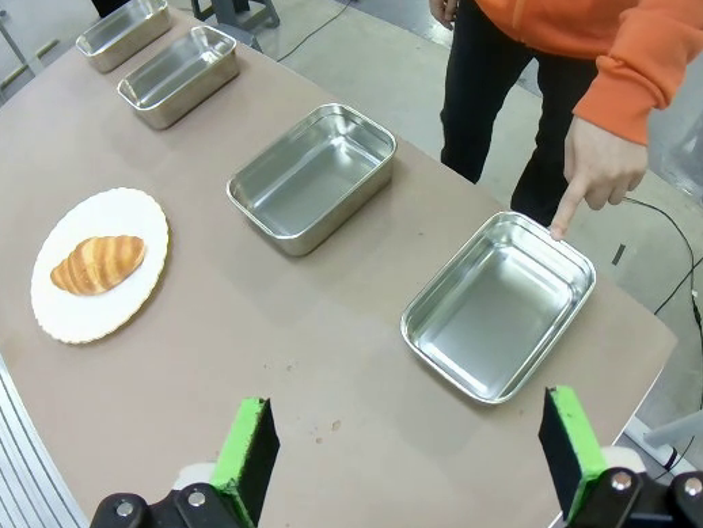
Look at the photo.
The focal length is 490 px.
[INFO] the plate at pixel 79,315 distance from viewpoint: 0.551 meters.
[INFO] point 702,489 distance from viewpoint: 0.077 meters.
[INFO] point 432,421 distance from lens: 0.453 meters.
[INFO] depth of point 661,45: 0.393 meters.
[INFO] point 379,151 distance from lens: 0.584 meters.
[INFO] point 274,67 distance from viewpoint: 0.729 meters.
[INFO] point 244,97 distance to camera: 0.704 meters.
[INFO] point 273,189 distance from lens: 0.607 meters.
